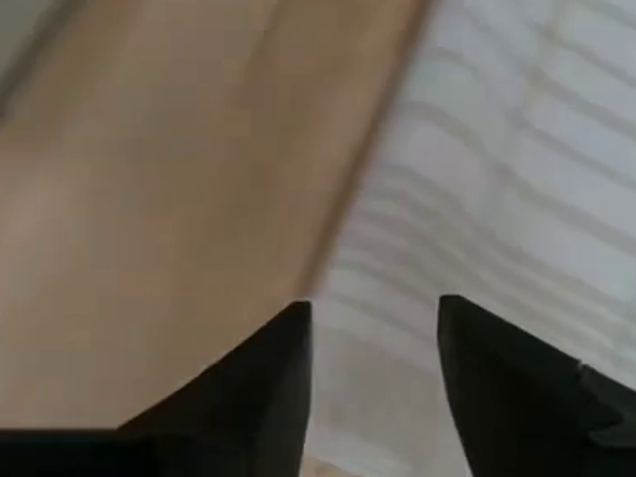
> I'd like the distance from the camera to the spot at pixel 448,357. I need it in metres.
About 0.100 metres from the camera.
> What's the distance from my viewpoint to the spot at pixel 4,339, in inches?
The depth is 6.5 inches.
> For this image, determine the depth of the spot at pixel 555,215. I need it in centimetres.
19.1 centimetres from the camera.
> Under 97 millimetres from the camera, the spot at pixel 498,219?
no
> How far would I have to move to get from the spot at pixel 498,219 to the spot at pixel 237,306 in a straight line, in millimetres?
Looks like 95 millimetres.
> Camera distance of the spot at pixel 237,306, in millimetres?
It's roughly 175 millimetres from the lens.
